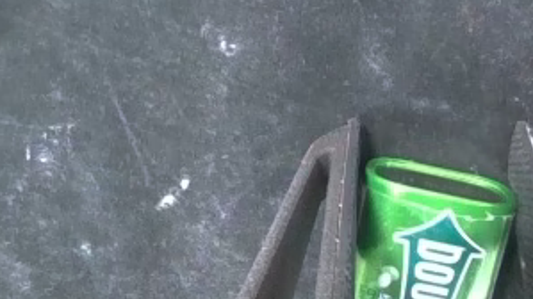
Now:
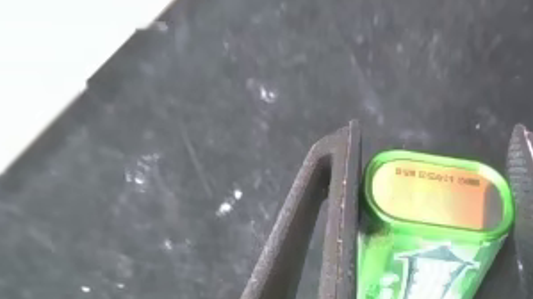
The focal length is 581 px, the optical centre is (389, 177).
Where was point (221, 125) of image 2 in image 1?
[162, 84]
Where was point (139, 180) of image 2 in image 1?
[44, 158]
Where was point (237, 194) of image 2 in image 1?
[184, 183]
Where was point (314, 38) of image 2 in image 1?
out of view
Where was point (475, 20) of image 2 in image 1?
out of view
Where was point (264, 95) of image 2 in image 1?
[224, 44]
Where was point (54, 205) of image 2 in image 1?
out of view
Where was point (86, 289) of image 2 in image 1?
out of view
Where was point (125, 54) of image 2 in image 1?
out of view
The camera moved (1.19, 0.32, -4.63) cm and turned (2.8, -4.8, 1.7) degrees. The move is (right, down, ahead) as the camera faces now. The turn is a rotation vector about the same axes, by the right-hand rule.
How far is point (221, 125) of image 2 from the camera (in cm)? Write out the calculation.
In image 1: (162, 84)
Lens distortion: small
With the camera's turn undone = (162, 84) rotated by (-2.8, 4.8, -1.7) degrees = (216, 121)
Disparity in x = 216 - 221 = -5 px, too small to triangulate
Estimated depth: about 17.1 cm
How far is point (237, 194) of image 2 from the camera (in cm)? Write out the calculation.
In image 1: (184, 183)
Lens distortion: small
With the camera's turn undone = (184, 183) rotated by (-2.8, 4.8, -1.7) degrees = (238, 216)
Disparity in y = 216 - 194 = 22 px
Pixels from centre = 216 - 177 = 39 px
Depth = (focal length * move down - pixels from centre * move ahead) / disparity = (581 * 0.32 - 39 * (-4.63)) / 22 = (185.92 - (-180.57)) / 22 = 366.49 / 22 = 16.7 cm
